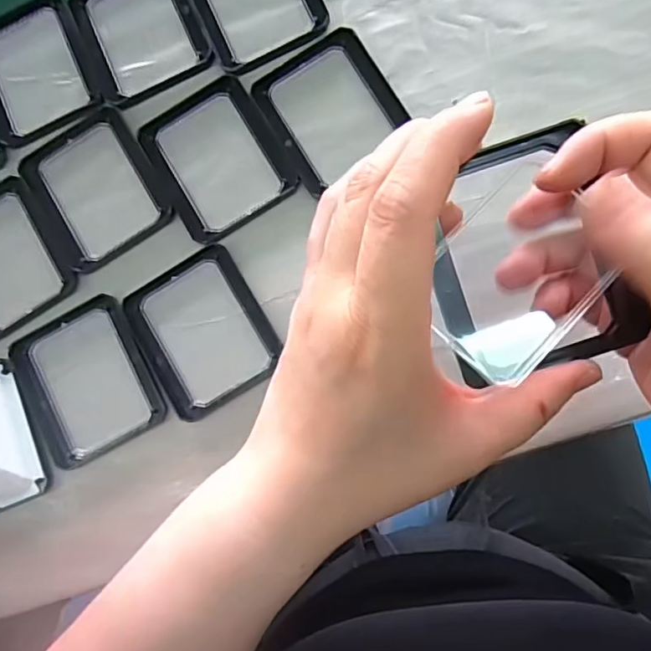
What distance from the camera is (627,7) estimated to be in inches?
11.84

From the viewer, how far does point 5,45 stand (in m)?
0.360

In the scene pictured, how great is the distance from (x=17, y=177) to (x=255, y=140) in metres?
0.144

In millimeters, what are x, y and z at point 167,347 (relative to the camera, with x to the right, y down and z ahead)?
(-87, 13, 313)

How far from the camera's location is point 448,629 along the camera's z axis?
0.239 metres

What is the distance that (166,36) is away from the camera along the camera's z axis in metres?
0.344

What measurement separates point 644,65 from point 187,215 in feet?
0.863

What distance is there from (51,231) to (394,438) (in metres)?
0.265

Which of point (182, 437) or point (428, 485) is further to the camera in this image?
point (182, 437)

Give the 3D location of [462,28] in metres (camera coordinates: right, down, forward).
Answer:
(0.078, -0.168, 0.315)

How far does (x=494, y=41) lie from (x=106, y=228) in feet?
0.803

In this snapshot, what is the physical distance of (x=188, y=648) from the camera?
0.189 meters

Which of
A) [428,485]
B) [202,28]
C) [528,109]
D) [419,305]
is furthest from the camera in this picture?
[202,28]

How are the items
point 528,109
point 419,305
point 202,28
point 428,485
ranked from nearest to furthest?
point 419,305, point 428,485, point 528,109, point 202,28

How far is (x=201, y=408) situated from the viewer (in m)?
0.303

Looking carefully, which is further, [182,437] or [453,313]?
[182,437]

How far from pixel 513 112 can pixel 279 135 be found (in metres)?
0.130

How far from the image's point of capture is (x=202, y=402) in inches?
12.00

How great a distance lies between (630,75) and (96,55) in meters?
0.309

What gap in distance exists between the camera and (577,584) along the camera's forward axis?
348mm

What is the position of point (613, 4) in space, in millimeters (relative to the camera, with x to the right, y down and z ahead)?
(159, -177, 302)

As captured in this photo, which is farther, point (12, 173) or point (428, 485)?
point (12, 173)

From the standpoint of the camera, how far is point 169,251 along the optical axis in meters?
0.318
